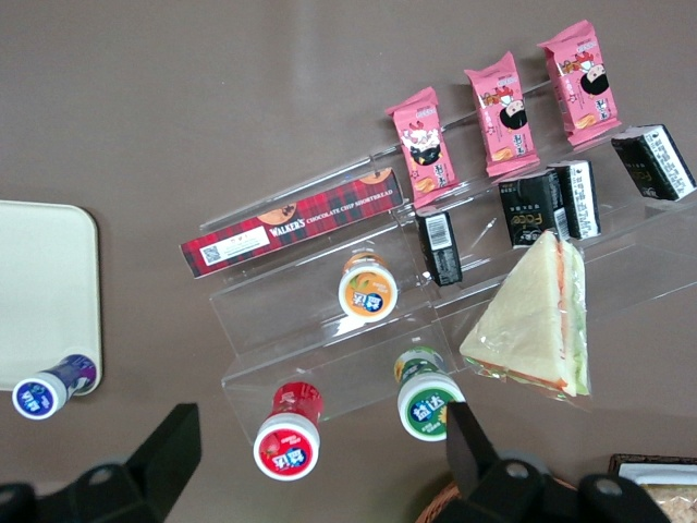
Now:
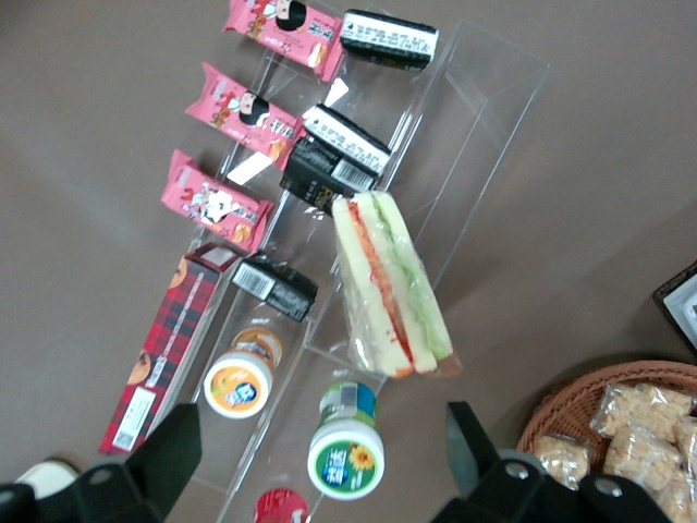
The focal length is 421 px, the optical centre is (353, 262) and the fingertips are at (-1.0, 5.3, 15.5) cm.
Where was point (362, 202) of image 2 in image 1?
[565, 247]
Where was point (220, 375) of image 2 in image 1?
[368, 276]
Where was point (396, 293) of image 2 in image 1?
[569, 328]
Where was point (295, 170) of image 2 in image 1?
[532, 188]
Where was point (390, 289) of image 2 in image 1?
[566, 322]
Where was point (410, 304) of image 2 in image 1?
[575, 342]
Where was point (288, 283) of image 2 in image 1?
[456, 254]
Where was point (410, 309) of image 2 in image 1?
[573, 346]
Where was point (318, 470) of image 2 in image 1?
[413, 400]
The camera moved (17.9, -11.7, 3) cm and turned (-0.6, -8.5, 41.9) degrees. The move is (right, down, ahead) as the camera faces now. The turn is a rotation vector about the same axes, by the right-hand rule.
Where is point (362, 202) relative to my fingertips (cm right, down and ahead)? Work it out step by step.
In image 1: (565, 247)
Lens distortion: small
With the camera's turn undone = (565, 247) rotated by (0.6, 8.5, -41.9) degrees = (571, 69)
Parallax in x = 571 - 362 = 209 px
Pixels from centre = 571 - 353 = 218 px
Depth = (focal length * move right - pixels from centre * move ahead) / parallax = (421 * 17.9 - 218 * 3) / 209 = (7535.9 - 654) / 209 = 6881.9 / 209 = 32.9 cm
Right of the camera = (x - centre x) * depth / focal length = (362 - 353) * 32.9 / 421 = 0.7 cm
Down from the camera = (y - centre y) * depth / focal length = (202 - 262) * 32.9 / 421 = -4.7 cm
Offset = (right, down, depth) - fingertips = (0.7, -4.7, 32.9) - (-1.0, 5.3, 15.5) = (1.7, -10.0, 17.4) cm
Between the fingers? no
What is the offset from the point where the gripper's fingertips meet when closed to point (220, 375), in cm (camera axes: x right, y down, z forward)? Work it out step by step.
In image 1: (368, 276)
Lens distortion: small
With the camera's turn undone = (368, 276) rotated by (0.6, 8.5, -41.9) degrees = (430, 236)
Parallax in x = 430 - 220 = 210 px
Pixels from centre = 430 - 353 = 77 px
Depth = (focal length * move right - pixels from centre * move ahead) / parallax = (421 * 17.9 - 77 * 3) / 210 = (7535.9 - 231) / 210 = 7304.9 / 210 = 34.8 cm
Right of the camera = (x - centre x) * depth / focal length = (220 - 353) * 34.8 / 421 = -11.0 cm
Down from the camera = (y - centre y) * depth / focal length = (375 - 262) * 34.8 / 421 = 9.3 cm
Offset = (right, down, depth) - fingertips = (-11.0, 9.3, 34.8) - (-1.0, 5.3, 15.5) = (-10.0, 4.0, 19.3) cm
Between the fingers? no
